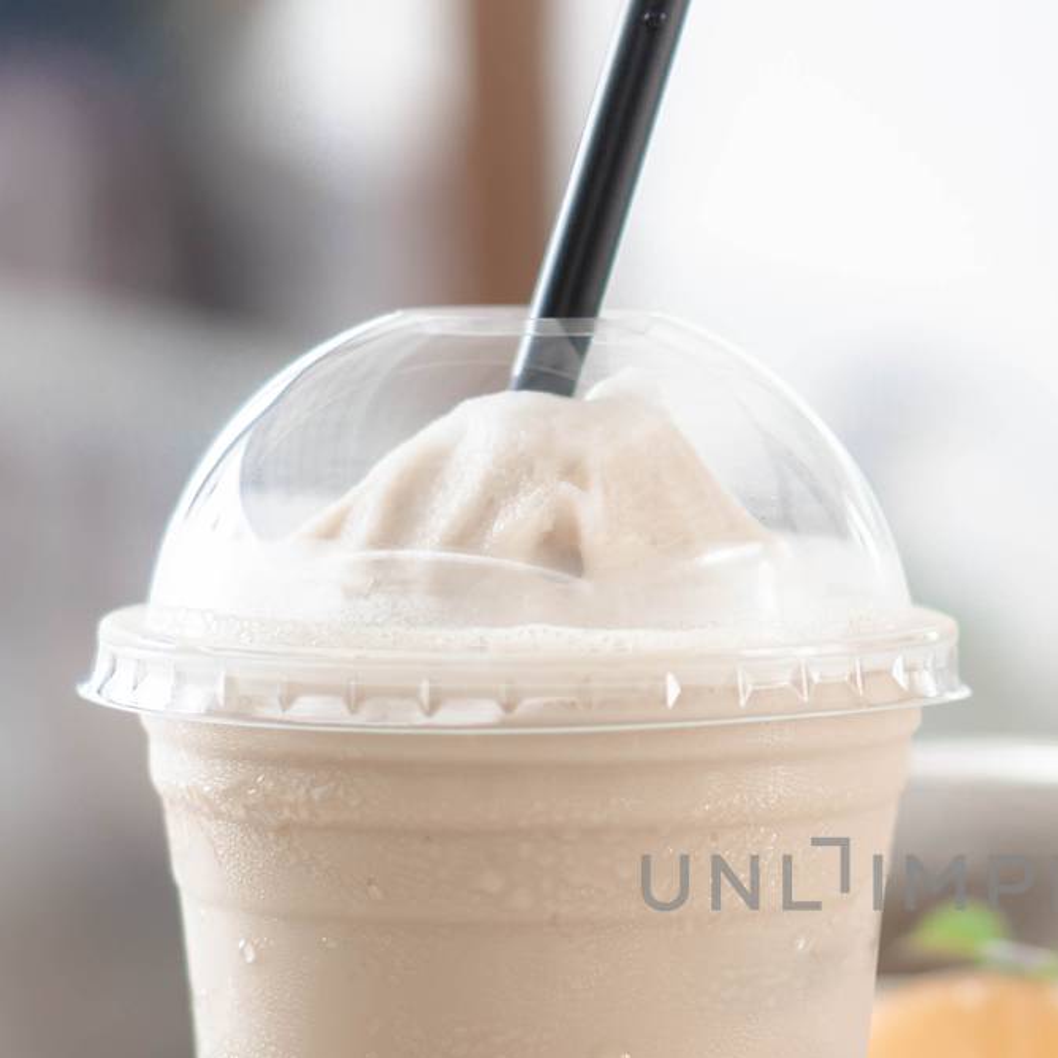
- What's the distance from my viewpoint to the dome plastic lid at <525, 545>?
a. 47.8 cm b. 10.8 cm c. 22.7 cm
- a.
